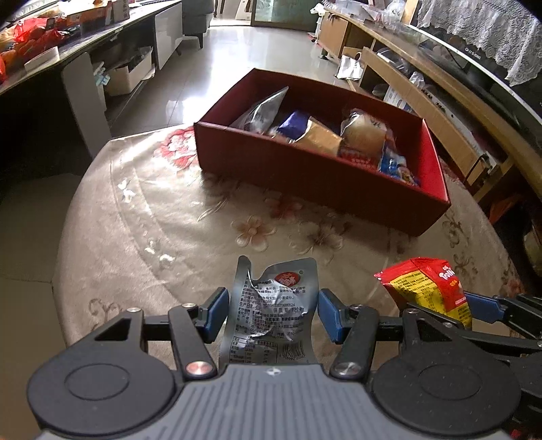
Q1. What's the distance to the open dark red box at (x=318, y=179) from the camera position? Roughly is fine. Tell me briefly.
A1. About 25 cm from the camera.

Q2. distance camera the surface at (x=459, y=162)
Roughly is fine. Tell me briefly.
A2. About 41 cm from the camera.

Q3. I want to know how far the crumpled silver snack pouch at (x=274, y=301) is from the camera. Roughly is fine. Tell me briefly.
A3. Looks like 14 cm.

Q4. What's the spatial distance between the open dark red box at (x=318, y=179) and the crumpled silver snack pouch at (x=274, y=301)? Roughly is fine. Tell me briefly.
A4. Just about 15 cm.

